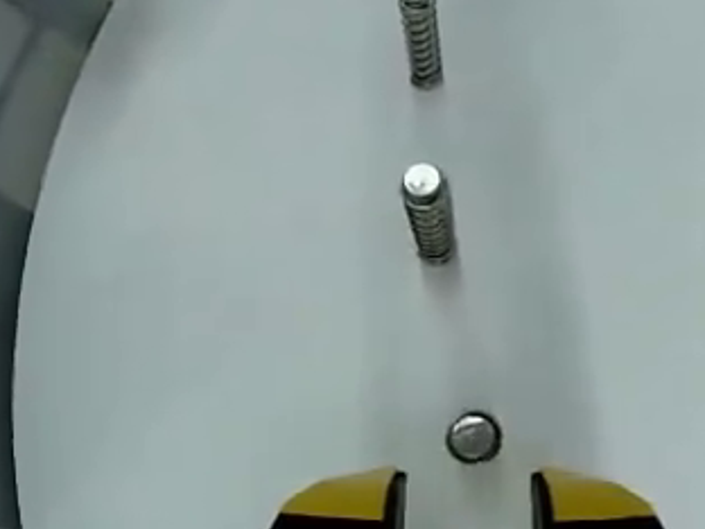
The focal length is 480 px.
Between the spot at x=123, y=123 and the spot at x=636, y=518, the one closer to the camera is the spot at x=636, y=518.
The spot at x=421, y=487 sits 16.8 centimetres from the camera.
From the lens, the spot at x=114, y=505 is about 19.6 centimetres away.
The spot at x=434, y=480 appears at a camera distance of 16.8 centimetres.
The spot at x=688, y=482 is at a depth of 14.0 centimetres.
Along the camera's viewing axis, the spot at x=529, y=231 is 19.1 centimetres out.
